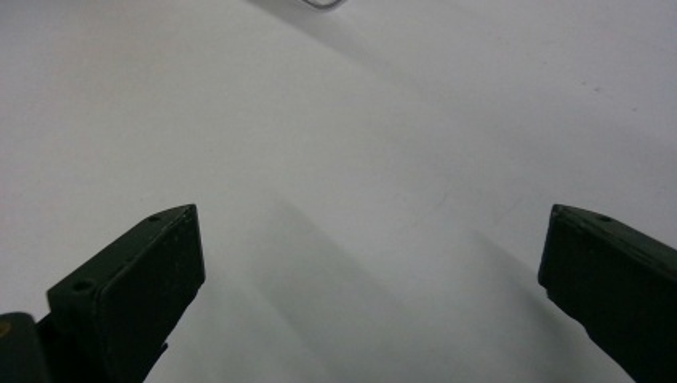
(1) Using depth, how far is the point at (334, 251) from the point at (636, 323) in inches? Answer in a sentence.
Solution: Going straight from the point at (334, 251) to the point at (636, 323) covers 3.1 inches.
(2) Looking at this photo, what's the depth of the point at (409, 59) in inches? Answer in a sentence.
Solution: The depth at the point at (409, 59) is 6.3 inches.
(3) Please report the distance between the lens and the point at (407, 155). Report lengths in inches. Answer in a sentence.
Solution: Along the camera's viewing axis, the point at (407, 155) is 5.3 inches out.
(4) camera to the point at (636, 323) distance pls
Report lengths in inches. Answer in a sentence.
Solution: The estimated depth of the point at (636, 323) from the camera is 2.4 inches.
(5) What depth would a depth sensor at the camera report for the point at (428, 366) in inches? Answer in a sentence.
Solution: From the lens, the point at (428, 366) is about 3.9 inches away.
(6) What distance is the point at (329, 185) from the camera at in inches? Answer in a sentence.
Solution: Relative to the camera, the point at (329, 185) sits at a depth of 5.1 inches.
